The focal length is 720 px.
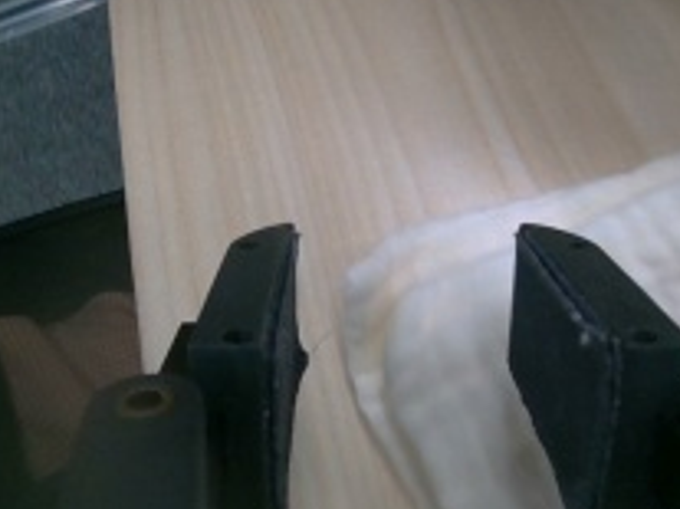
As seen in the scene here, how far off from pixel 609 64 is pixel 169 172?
101 mm

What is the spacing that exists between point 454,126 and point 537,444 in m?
0.069

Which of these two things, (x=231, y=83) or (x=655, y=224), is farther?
(x=231, y=83)

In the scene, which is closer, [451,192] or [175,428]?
[175,428]

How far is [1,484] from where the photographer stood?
21.1 cm

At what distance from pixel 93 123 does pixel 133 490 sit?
1.103m

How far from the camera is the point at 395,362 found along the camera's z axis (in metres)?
0.133

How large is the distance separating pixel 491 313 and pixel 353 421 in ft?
0.106

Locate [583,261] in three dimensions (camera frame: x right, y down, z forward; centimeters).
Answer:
(3.0, 0.1, 8.7)

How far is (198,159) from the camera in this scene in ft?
0.535

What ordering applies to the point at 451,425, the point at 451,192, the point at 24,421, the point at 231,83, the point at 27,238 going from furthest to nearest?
the point at 27,238
the point at 24,421
the point at 231,83
the point at 451,192
the point at 451,425

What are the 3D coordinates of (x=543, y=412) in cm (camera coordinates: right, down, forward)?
(2.4, 1.9, 8.5)

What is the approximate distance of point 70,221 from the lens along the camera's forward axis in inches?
14.05

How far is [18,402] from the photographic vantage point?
0.236m

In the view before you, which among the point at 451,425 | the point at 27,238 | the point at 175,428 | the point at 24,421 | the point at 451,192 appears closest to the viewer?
the point at 175,428

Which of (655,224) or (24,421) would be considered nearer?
(655,224)

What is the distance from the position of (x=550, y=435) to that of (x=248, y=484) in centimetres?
3.5

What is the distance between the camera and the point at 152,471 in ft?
0.199

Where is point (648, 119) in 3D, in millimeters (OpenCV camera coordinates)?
(63, -28, 145)

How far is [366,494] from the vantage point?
4.86 inches

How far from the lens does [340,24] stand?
0.174 metres

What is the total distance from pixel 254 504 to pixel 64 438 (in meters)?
0.172

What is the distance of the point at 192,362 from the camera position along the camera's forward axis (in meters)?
0.075
